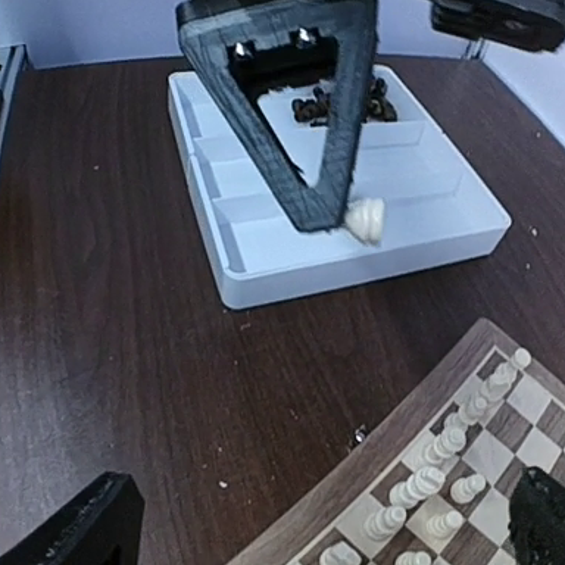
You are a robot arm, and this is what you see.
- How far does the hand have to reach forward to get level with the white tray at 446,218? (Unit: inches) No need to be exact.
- 15 in
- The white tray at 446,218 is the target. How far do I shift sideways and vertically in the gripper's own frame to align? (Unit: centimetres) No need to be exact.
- 13 cm right, 9 cm down
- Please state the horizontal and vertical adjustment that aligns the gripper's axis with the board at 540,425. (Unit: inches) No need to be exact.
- 6 in right, 7 in down
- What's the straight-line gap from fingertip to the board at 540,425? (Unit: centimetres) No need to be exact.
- 29 cm
